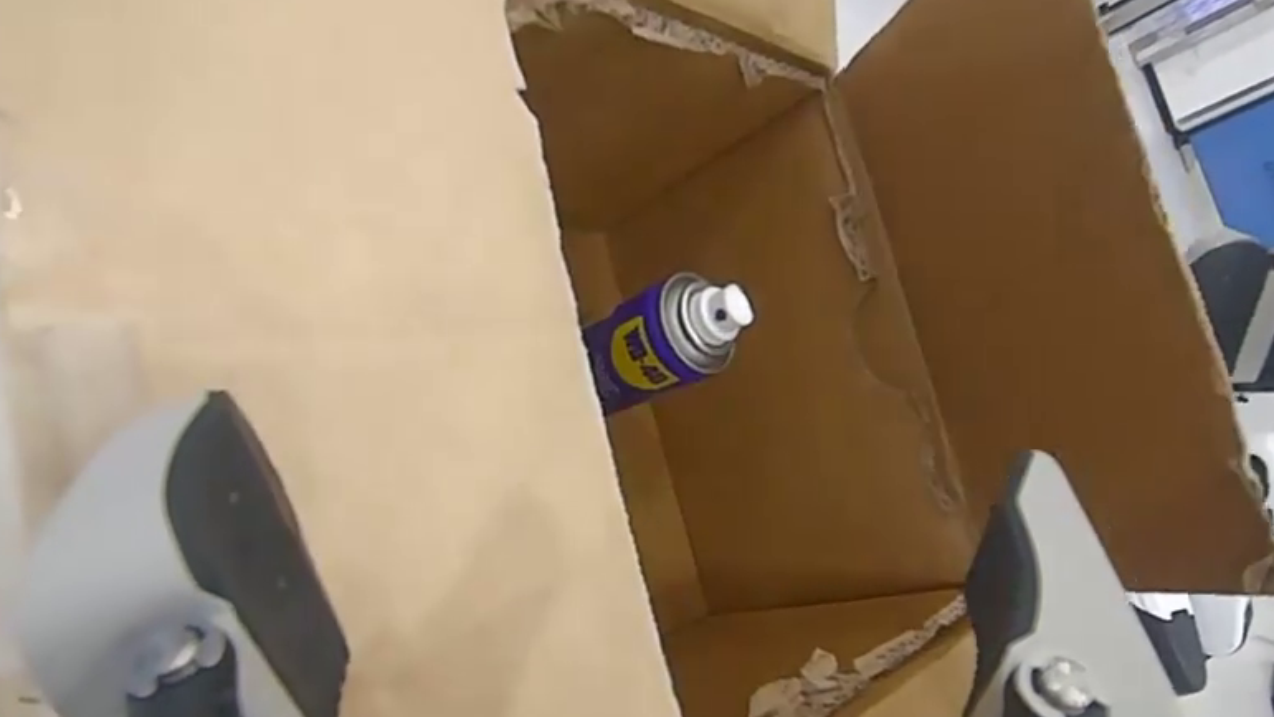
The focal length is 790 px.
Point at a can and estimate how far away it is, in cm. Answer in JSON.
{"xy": [661, 347], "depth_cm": 31.6}
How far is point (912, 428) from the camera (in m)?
0.328
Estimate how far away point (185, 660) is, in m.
0.077
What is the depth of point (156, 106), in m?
0.140
